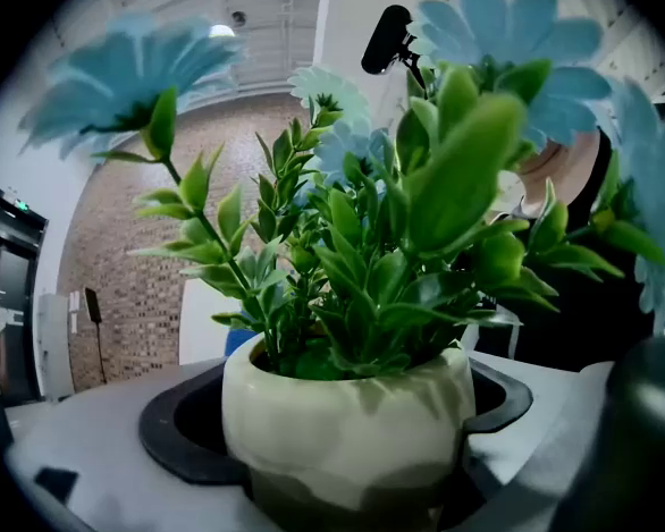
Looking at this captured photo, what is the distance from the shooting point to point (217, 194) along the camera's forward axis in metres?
1.74

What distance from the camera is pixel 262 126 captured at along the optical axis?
2.16 metres

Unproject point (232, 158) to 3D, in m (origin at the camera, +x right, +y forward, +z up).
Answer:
(-1.338, 1.922, 1.427)

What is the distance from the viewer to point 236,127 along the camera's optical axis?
2.12 meters

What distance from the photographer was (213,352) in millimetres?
1215

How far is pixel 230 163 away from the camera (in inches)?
74.48

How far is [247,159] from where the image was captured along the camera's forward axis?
1934 mm

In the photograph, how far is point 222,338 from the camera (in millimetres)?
1261

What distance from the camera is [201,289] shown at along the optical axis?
4.571 ft

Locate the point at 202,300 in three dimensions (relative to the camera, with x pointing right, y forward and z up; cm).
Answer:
(-118.7, 136.0, -29.7)

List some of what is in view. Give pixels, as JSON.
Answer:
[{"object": "cream flower pot", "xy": [353, 410]}]
